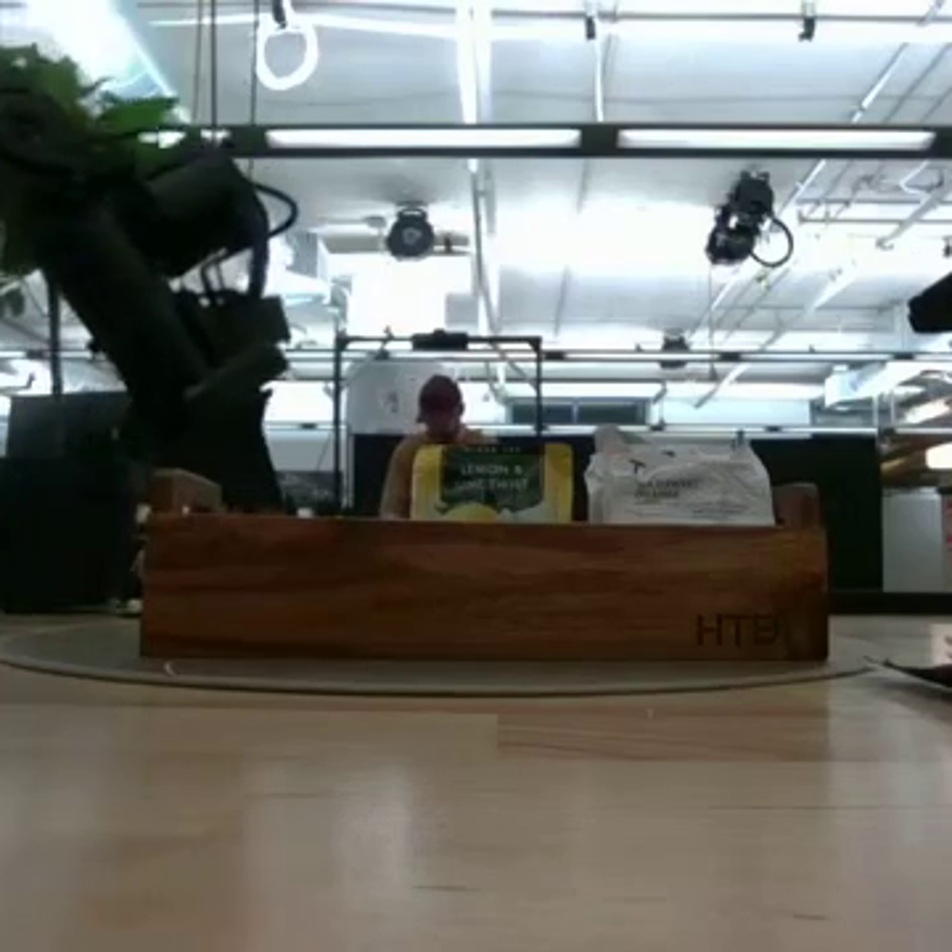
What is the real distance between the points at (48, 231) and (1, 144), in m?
0.05
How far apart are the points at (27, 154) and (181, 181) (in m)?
0.09
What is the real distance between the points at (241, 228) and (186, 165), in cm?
4.9
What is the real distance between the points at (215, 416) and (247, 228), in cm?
16.2
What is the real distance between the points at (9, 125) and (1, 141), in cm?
1.0
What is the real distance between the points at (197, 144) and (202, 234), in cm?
6.4
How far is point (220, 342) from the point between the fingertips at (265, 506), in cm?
11.3
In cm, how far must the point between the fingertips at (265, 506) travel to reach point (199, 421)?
11.3
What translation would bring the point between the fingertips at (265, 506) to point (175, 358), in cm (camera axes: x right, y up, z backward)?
-3.9, 9.1, 5.8
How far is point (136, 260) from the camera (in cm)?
51.2
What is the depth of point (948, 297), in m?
0.39
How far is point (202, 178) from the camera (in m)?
0.54
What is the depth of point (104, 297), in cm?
50.2
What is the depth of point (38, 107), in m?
0.48
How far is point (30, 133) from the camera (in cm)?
47.5
